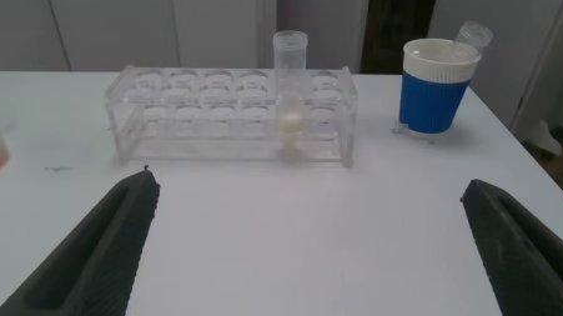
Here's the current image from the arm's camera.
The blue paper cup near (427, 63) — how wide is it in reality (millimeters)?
63 millimeters
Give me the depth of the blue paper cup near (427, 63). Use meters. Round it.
0.40 meters
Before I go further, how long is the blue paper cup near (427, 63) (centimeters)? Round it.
10 centimeters
